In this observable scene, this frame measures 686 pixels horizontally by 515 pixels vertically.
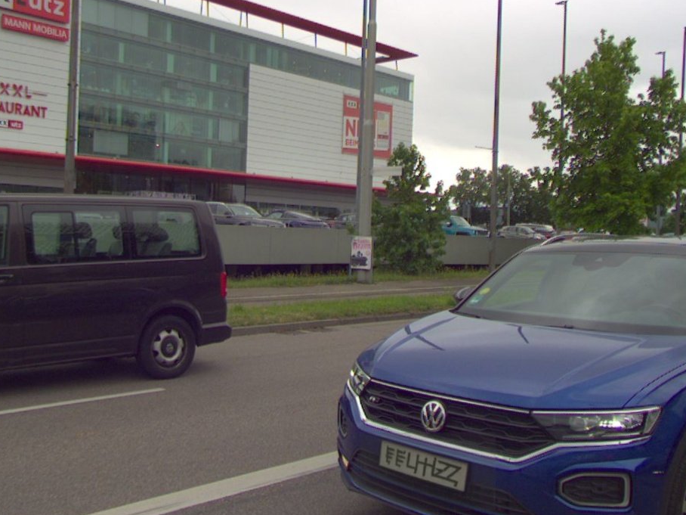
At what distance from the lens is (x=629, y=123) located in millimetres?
33850

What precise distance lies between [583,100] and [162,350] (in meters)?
30.5

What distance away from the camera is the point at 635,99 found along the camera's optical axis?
3408 cm

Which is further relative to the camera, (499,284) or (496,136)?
(496,136)

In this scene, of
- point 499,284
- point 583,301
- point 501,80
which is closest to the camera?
point 499,284

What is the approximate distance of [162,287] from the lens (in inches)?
311

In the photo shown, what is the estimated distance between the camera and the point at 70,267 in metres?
7.14

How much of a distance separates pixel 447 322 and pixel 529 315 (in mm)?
469

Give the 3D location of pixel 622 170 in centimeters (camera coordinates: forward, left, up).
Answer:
(3504, -1224, 374)

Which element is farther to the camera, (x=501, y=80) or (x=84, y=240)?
(x=501, y=80)

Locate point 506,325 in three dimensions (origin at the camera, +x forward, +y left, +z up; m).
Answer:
(4.18, -0.86, -0.35)

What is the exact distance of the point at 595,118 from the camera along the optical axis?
114ft

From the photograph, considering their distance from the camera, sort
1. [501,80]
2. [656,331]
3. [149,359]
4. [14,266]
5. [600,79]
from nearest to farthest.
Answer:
1. [656,331]
2. [14,266]
3. [149,359]
4. [501,80]
5. [600,79]

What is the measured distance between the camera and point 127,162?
74.6m

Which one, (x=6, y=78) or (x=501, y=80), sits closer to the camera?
(x=501, y=80)

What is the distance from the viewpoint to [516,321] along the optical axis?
14.0 feet

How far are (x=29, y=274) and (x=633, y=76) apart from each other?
109ft

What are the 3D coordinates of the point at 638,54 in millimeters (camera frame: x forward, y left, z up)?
(35296, -13049, 8732)

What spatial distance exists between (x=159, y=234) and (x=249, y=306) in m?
5.27

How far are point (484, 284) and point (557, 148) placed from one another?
31.8 metres

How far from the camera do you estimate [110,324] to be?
24.5ft

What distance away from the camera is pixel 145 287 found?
778 centimetres

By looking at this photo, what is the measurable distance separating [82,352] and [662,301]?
17.0 ft
